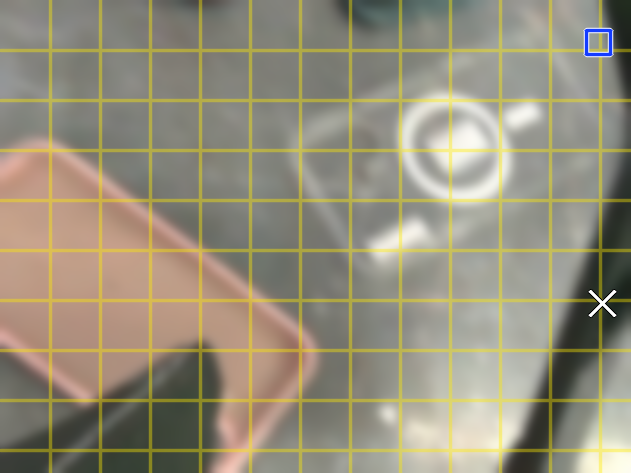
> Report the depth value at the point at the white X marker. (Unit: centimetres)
The distance from the camera to the point at the white X marker comes out to 19.9 cm.
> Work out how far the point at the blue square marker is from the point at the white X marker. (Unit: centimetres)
The segment joining the point at the blue square marker and the point at the white X marker has a length of 31.1 cm.
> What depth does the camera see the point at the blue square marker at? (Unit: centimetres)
Along the camera's viewing axis, the point at the blue square marker is 47.2 cm out.
